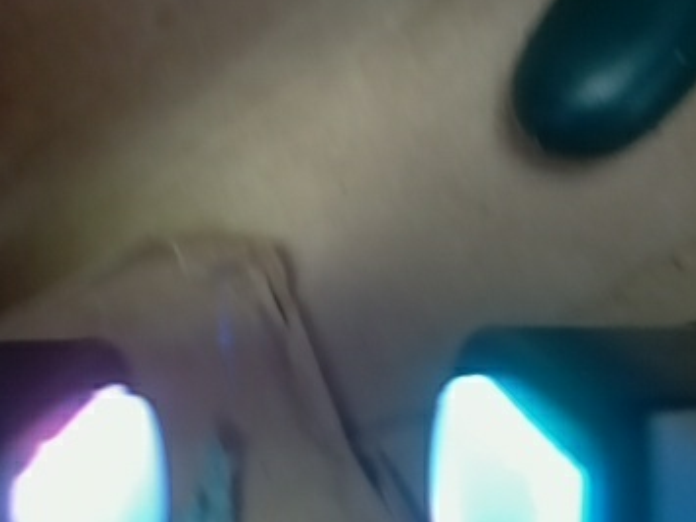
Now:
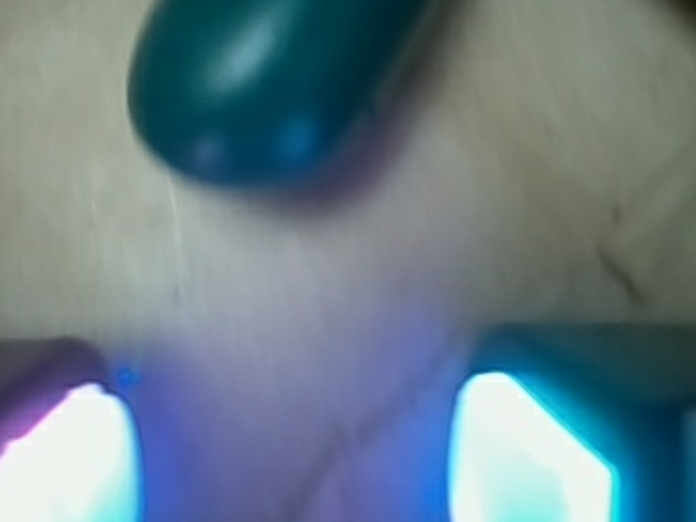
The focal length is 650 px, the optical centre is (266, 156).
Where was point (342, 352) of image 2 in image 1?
[580, 255]
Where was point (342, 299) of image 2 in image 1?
[586, 224]
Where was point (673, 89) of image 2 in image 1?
out of view
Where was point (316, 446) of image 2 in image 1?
[553, 306]
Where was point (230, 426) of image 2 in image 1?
[504, 285]
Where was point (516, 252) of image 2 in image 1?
out of view
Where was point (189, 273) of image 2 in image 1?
[494, 191]
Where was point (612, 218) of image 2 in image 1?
out of view
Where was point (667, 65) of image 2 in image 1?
out of view
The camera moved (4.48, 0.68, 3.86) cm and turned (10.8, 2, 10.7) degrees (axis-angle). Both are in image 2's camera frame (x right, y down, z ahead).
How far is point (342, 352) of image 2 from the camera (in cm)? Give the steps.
Match in image 1: (580, 255)
Lens distortion: small
Without the rotation = (580, 255) rotated by (-10.8, -2, -10.7) degrees = (589, 321)
Parallax in x = 589 - 342 = 247 px
Pixels from centre = 589 - 266 = 323 px
Depth = (focal length × move right - pixels from centre × move ahead) / parallax = (650 × 4.48 - 323 × 3.86) / 247 = (2912 - 1246.78) / 247 = 1665.22 / 247 = 6.7 cm
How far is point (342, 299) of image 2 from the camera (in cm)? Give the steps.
Match in image 1: (586, 224)
Lens distortion: small
Without the rotation = (586, 224) rotated by (-10.8, -2, -10.7) degrees = (586, 288)
Parallax in x = 586 - 342 = 244 px
Pixels from centre = 586 - 266 = 320 px
Depth = (focal length × move right - pixels from centre × move ahead) / parallax = (650 × 4.48 - 320 × 3.86) / 244 = (2912 - 1235.2) / 244 = 1676.8 / 244 = 6.9 cm
